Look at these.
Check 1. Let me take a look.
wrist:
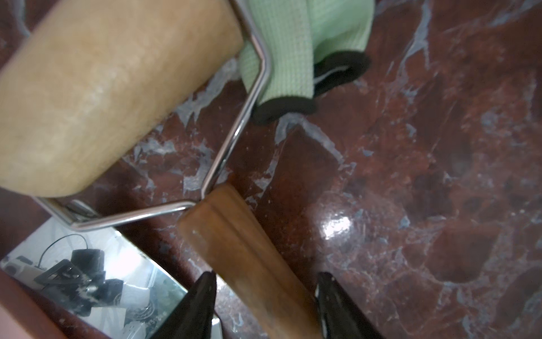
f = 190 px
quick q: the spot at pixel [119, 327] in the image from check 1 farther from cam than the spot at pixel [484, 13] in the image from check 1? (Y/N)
Y
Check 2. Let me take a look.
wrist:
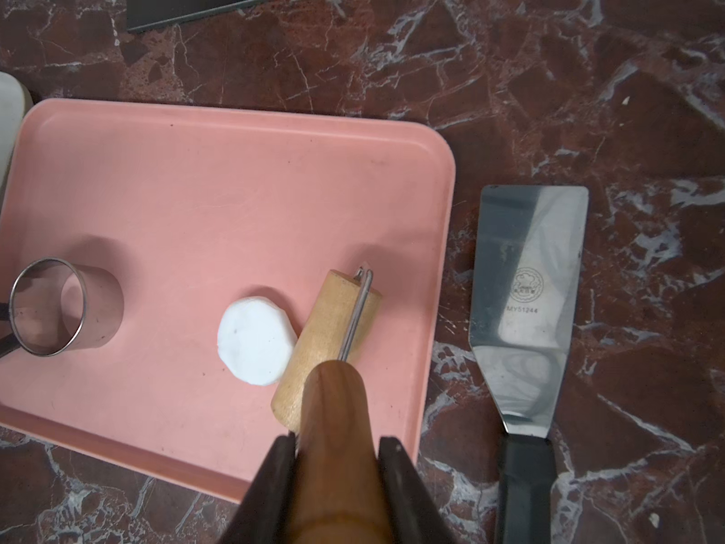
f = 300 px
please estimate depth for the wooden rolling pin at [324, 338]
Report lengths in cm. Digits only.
18.0
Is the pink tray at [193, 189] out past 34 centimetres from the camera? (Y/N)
N
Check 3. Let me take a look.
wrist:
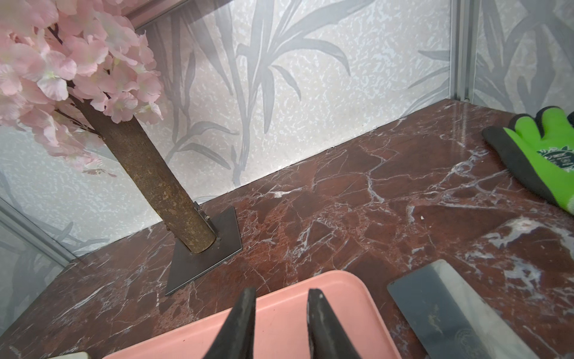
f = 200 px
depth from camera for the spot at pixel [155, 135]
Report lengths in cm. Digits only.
50.3
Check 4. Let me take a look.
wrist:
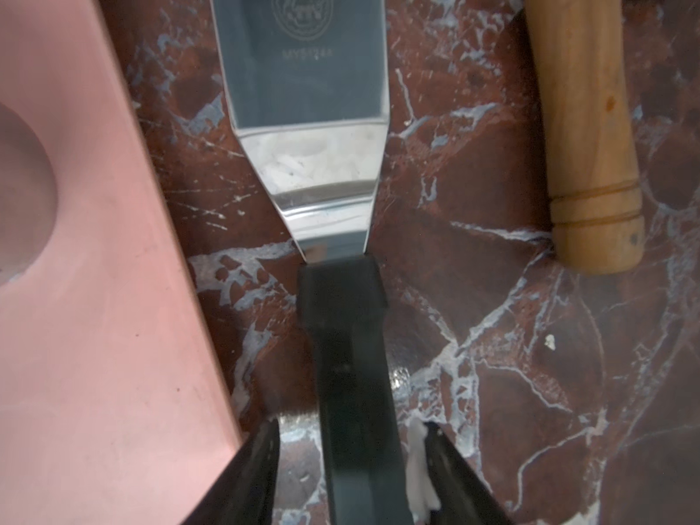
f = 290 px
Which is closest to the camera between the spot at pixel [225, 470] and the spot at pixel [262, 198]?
spot at pixel [225, 470]
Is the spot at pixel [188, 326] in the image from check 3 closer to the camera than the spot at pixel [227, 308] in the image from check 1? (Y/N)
N
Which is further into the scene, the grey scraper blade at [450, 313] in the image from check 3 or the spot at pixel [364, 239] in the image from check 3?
spot at pixel [364, 239] in the image from check 3
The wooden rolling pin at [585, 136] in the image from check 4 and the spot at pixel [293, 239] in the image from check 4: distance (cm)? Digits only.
11.5
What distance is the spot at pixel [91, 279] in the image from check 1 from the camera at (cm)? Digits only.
10.2
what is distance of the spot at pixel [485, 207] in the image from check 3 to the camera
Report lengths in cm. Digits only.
24.0
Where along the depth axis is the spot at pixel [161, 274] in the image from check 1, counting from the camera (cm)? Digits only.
10.5
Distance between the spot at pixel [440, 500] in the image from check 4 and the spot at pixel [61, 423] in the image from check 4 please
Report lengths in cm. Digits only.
13.2
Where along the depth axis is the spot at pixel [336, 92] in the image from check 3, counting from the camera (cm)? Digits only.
48.9
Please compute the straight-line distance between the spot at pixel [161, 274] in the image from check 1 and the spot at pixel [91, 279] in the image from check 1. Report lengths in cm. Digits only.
3.6
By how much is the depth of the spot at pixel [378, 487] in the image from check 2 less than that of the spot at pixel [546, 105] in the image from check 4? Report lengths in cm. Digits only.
5.3
